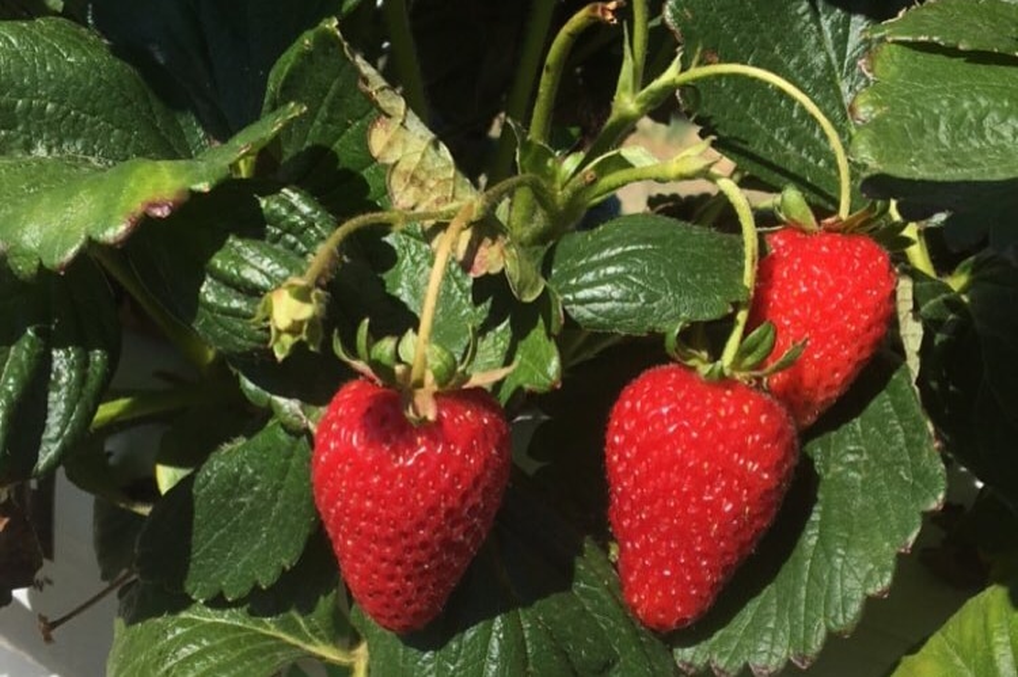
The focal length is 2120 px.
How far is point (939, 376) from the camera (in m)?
0.431
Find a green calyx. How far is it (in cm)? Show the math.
Location: (402, 362)
Edge pixels: (333, 349), (504, 377)
Size in the image = √((504 - 333)² + (377 - 349)²) = 173 px
True size ≈ 3.0 cm
Depth = focal length · true size / size in the image = 2120 · 3.0 / 173 = 36.8 cm
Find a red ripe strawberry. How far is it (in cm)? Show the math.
Location: (690, 487)
Edge pixels: (660, 628), (714, 381)
Size in the image = √((714 - 660)² + (628 - 381)²) = 253 px
True size ≈ 4.7 cm
Depth = focal length · true size / size in the image = 2120 · 4.7 / 253 = 39.4 cm
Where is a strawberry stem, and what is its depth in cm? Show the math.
Location: (747, 265)
Edge pixels: (726, 371), (734, 182)
Size in the image = √((734 - 726)² + (371 - 182)²) = 189 px
True size ≈ 3.5 cm
Depth = focal length · true size / size in the image = 2120 · 3.5 / 189 = 39.3 cm
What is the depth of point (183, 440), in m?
0.483
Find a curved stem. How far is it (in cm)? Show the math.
Location: (682, 78)
Edge pixels: (616, 102), (839, 137)
Size in the image = √((839 - 616)² + (137 - 102)²) = 226 px
True size ≈ 4.3 cm
Depth = focal length · true size / size in the image = 2120 · 4.3 / 226 = 40.3 cm
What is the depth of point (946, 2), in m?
0.407
